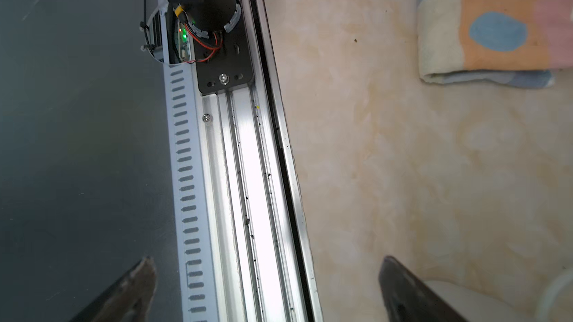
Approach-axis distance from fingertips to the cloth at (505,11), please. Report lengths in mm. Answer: 178
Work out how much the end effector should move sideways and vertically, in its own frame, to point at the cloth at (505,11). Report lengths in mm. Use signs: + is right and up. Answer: (218, 95)
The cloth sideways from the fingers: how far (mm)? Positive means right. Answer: 218
